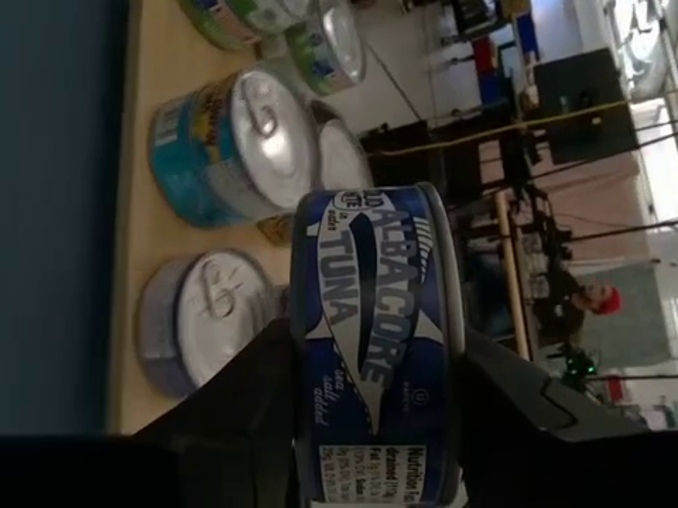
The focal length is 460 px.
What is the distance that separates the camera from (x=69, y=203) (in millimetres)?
251

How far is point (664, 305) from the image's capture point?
11.981 ft

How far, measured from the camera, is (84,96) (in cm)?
26.9

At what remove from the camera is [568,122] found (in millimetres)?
2664

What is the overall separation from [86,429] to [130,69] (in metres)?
0.205

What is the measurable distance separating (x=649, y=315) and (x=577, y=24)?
294.8 cm

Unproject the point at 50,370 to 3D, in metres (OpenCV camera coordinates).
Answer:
(-0.149, 0.060, 0.227)

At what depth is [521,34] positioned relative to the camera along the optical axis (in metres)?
4.933

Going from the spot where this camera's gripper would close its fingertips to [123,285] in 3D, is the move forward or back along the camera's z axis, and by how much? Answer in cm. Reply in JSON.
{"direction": "forward", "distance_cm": 12.2}

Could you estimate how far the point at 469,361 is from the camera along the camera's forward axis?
8.2 centimetres

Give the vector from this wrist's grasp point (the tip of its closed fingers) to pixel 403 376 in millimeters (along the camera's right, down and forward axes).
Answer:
(7, 3, -25)

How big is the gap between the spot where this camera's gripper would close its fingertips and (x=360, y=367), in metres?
0.024

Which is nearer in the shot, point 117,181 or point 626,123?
point 117,181

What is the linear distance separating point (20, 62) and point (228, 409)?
0.265 meters

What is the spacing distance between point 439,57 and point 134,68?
5711mm

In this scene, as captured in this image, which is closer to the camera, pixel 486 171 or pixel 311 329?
pixel 311 329

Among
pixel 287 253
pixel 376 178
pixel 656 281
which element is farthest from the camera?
pixel 656 281

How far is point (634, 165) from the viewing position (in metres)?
3.248

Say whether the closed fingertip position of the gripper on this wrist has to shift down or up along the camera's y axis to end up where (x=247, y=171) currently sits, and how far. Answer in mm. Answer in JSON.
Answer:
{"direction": "up", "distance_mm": 61}

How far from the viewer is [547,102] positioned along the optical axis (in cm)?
279.5

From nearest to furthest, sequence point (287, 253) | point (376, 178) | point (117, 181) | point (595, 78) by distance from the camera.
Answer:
point (117, 181), point (287, 253), point (376, 178), point (595, 78)

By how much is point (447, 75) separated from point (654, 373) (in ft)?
11.861

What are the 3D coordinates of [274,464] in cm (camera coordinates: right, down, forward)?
(-1.1, 3.6, 7.7)

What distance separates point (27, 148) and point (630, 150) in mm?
2954

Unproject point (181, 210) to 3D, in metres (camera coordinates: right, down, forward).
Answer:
(-0.090, -0.025, 0.258)

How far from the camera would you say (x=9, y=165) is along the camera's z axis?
22.4 centimetres

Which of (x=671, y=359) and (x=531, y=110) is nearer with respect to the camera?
(x=531, y=110)
